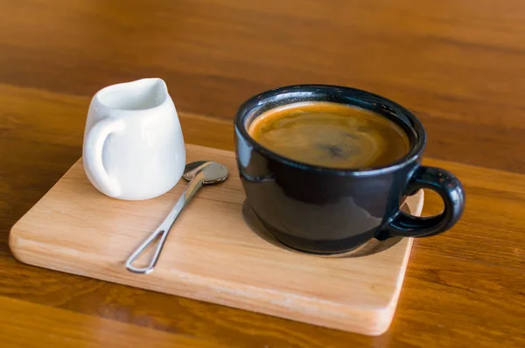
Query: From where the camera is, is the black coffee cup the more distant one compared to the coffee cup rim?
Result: No.
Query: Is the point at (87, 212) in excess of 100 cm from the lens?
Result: No.
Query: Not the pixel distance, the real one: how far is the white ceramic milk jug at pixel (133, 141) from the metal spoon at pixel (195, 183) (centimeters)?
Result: Approximately 4.7 cm.
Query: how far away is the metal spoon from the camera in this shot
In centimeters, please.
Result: Approximately 52.3 cm.
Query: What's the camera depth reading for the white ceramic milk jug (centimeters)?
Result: Approximately 49.4 cm.
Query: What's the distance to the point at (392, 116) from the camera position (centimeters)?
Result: Approximately 49.8 cm.
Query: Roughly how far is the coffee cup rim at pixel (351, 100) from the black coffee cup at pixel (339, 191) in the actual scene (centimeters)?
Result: Approximately 8.4 cm.
